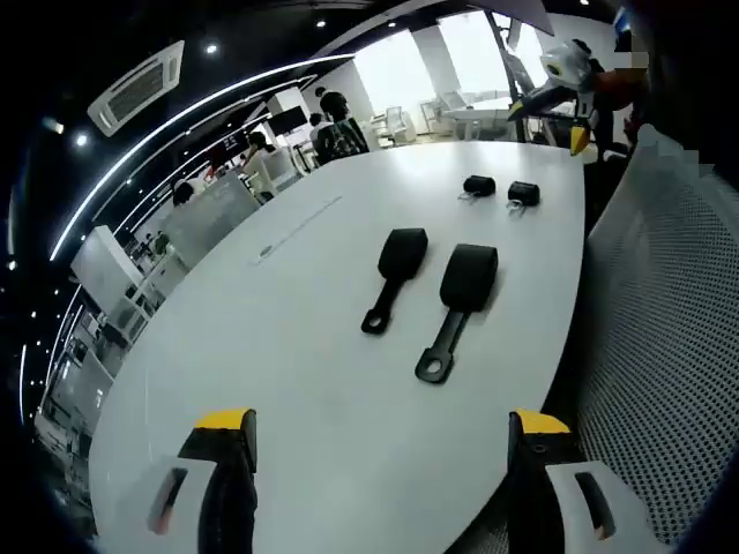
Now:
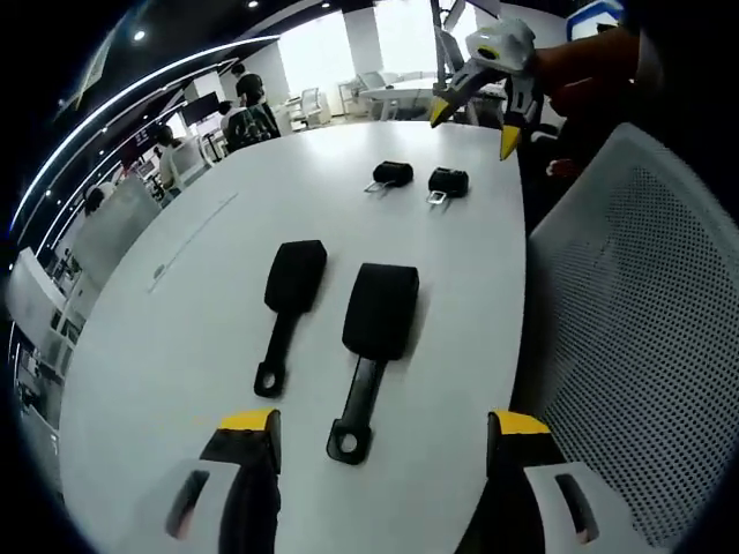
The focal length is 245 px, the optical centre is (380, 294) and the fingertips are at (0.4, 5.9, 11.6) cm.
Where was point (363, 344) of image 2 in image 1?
[455, 297]
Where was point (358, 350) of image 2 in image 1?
[449, 304]
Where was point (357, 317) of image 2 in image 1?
[452, 277]
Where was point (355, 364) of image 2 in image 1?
[446, 313]
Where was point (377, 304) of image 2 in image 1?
[466, 269]
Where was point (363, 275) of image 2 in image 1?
[457, 251]
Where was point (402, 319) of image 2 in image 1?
[485, 282]
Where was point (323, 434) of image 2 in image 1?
[415, 359]
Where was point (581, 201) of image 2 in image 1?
[624, 201]
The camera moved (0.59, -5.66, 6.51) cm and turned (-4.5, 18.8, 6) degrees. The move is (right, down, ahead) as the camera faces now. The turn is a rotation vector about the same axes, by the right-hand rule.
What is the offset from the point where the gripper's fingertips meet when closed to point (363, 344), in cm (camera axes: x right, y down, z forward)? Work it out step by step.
Same point in image 1: (455, 297)
Lens distortion: small
Without the rotation = (455, 297) rotated by (4.5, -18.8, -6) degrees = (371, 274)
Parallax in y = 274 - 344 = -70 px
Pixels from centre = 274 - 294 = -20 px
Depth = (focal length * move down - pixels from centre * move ahead) / parallax = (245 * (-5.66) - (-20) * 6.51) / (-70) = (-1386.7 - (-130.2)) / (-70) = -1256.5 / (-70) = 17.9 cm
Right of the camera = (x - centre x) * depth / focal length = (363 - 380) * 17.9 / 245 = -1.2 cm
Down from the camera = (y - centre y) * depth / focal length = (344 - 294) * 17.9 / 245 = 3.7 cm
Offset = (right, down, depth) - fingertips = (-1.2, 3.7, 17.9) - (0.4, 5.9, 11.6) = (-1.6, -2.2, 6.3) cm
Would the fingertips close on that exact spot? no
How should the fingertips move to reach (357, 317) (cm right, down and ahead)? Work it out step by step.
Same point in image 1: (452, 277)
Lens distortion: small
Without the rotation = (452, 277) rotated by (4.5, -18.8, -6) degrees = (367, 255)
Parallax in y = 255 - 317 = -62 px
Pixels from centre = 255 - 294 = -39 px
Depth = (focal length * move down - pixels from centre * move ahead) / parallax = (245 * (-5.66) - (-39) * 6.51) / (-62) = (-1386.7 - (-253.89)) / (-62) = -1132.81 / (-62) = 18.3 cm
Right of the camera = (x - centre x) * depth / focal length = (357 - 380) * 18.3 / 245 = -1.7 cm
Down from the camera = (y - centre y) * depth / focal length = (317 - 294) * 18.3 / 245 = 1.7 cm
Offset = (right, down, depth) - fingertips = (-1.7, 1.7, 18.3) - (0.4, 5.9, 11.6) = (-2.1, -4.2, 6.7) cm
Would the fingertips close on that exact spot? no
